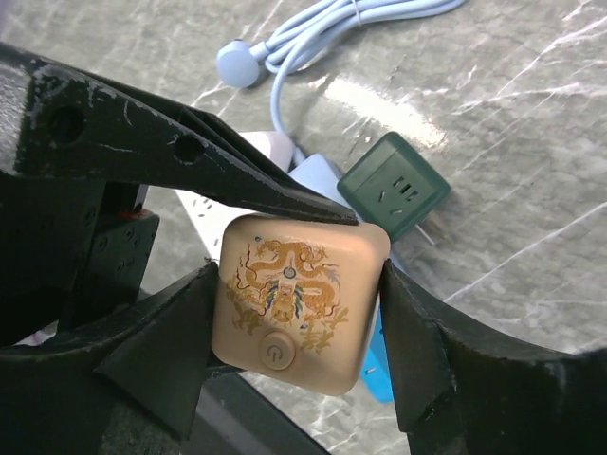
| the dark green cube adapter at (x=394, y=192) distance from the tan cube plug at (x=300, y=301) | 139 millimetres |
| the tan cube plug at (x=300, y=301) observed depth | 125 millimetres |
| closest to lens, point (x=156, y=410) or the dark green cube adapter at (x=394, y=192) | point (x=156, y=410) |
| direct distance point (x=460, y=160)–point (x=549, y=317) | 128 millimetres |
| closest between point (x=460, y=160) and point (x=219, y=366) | point (x=219, y=366) |
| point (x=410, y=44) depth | 289 millimetres |
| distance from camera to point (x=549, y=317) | 262 millimetres |
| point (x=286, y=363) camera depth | 127 millimetres |
